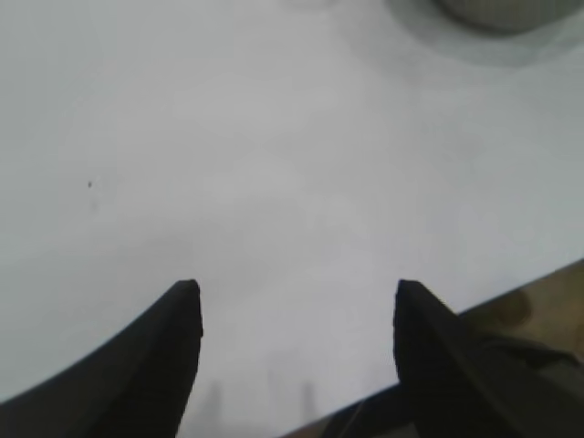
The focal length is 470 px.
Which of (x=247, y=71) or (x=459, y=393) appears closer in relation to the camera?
(x=459, y=393)

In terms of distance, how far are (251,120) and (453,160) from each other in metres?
0.166

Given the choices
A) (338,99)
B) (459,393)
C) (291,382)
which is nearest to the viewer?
(459,393)

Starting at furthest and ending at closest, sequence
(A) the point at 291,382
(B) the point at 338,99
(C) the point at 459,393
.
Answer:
(B) the point at 338,99
(A) the point at 291,382
(C) the point at 459,393

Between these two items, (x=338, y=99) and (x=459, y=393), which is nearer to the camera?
(x=459, y=393)

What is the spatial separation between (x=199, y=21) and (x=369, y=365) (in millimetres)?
344

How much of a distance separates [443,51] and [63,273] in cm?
36.3

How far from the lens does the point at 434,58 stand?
1.398ft

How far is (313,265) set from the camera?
330 millimetres

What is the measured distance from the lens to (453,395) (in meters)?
0.084

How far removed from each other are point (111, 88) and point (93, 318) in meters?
0.202

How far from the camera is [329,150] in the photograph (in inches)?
14.86

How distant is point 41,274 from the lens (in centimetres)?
32.8

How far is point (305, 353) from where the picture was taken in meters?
0.302

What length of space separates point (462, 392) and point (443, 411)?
0.012 meters

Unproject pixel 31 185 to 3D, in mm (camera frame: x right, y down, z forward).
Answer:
(-203, -16, 362)

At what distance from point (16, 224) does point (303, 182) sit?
0.212 meters

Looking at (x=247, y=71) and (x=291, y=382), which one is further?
(x=247, y=71)

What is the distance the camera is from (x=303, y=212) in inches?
13.80

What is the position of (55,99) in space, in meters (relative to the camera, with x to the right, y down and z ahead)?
(-0.205, -0.091, 0.402)

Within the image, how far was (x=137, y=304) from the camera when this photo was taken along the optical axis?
0.317 m

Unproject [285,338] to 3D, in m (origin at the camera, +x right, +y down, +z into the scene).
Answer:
(-0.008, 0.086, 0.306)

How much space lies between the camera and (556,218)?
351 mm
